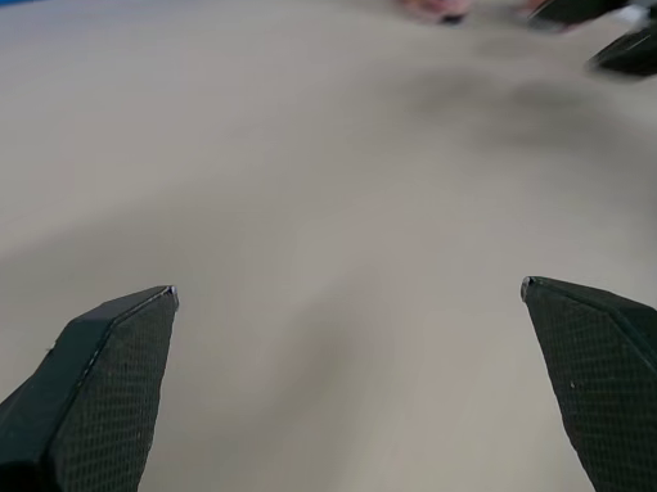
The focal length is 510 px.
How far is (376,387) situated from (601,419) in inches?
3.25

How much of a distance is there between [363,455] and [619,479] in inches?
3.00

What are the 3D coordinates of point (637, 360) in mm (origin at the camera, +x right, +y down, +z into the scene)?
(42, 15, 68)

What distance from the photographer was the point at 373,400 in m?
0.149

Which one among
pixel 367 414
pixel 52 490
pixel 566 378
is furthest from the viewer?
pixel 367 414

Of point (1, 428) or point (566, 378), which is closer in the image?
point (1, 428)

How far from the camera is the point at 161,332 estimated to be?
0.297 feet

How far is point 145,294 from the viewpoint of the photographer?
0.090 meters

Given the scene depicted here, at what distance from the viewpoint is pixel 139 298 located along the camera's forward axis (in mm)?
87

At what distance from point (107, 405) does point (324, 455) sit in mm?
79

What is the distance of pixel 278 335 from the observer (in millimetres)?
157

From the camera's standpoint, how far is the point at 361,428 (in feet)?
0.466

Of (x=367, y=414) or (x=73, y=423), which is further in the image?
(x=367, y=414)

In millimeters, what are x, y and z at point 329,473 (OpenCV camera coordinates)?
(0, 59, 130)

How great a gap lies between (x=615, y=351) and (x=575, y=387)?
15mm

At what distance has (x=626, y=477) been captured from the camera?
0.228 ft

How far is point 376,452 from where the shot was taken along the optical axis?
0.138 meters

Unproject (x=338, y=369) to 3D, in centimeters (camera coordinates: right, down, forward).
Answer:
(0.3, 3.8, 15.4)

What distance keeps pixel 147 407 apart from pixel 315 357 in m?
0.078

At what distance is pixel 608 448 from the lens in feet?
0.243

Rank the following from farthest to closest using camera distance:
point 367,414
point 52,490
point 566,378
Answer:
point 367,414, point 566,378, point 52,490

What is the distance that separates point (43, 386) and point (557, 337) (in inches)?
3.25

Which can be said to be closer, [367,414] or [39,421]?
[39,421]
